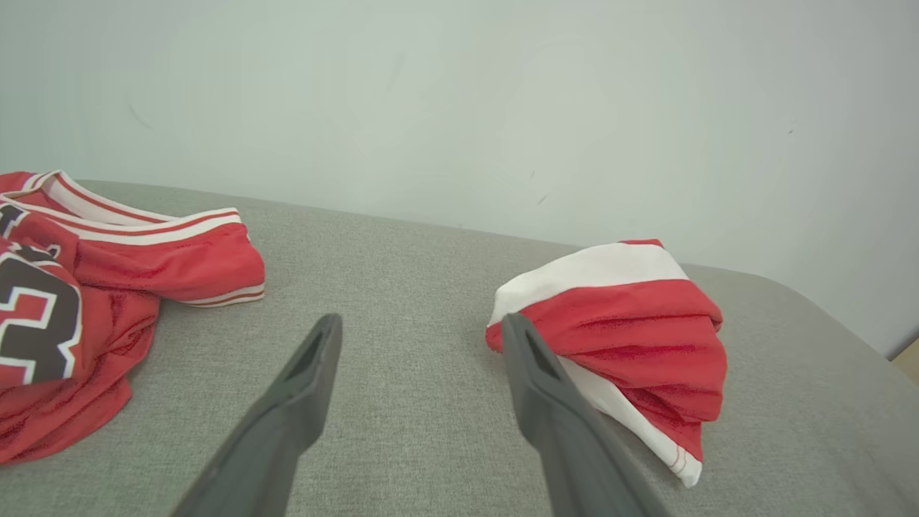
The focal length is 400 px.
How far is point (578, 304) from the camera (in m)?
0.241
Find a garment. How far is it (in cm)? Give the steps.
Pixel: (615, 329)
Opposite edges: (537, 268), (721, 398)
Size in pixels = sqrt((721 - 537)**2 + (398 - 268)**2) = 225 px
True size ~ 14.9 cm
Depth = focal length * true size / size in pixels = 400 * 14.9 / 225 = 26.5 cm
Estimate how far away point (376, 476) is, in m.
0.197
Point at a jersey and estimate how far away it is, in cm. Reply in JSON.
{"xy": [13, 312], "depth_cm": 15.7}
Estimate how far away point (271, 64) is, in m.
0.482
